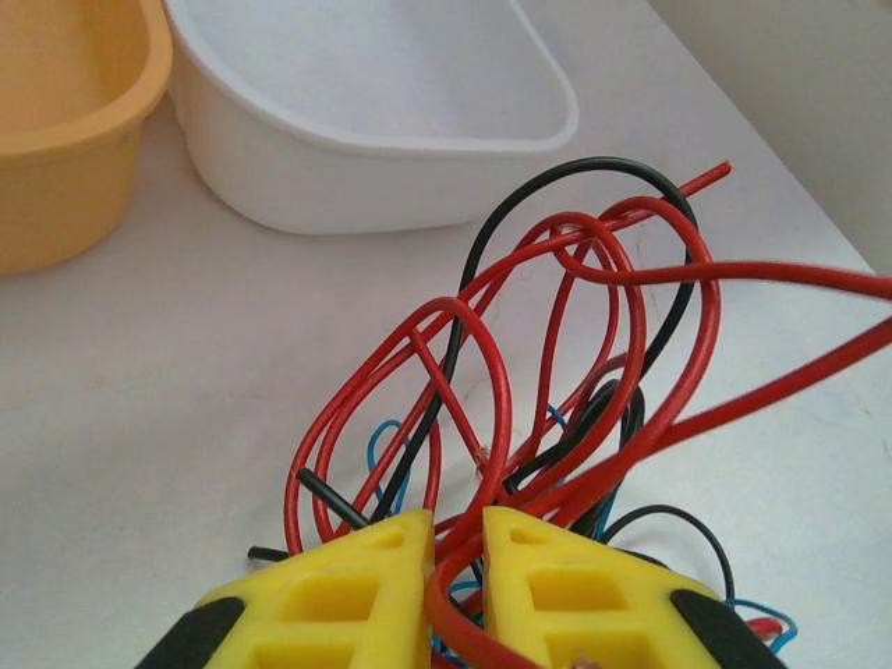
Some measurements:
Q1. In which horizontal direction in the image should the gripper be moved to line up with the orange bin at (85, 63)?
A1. left

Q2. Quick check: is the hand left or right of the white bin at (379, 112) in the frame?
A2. right

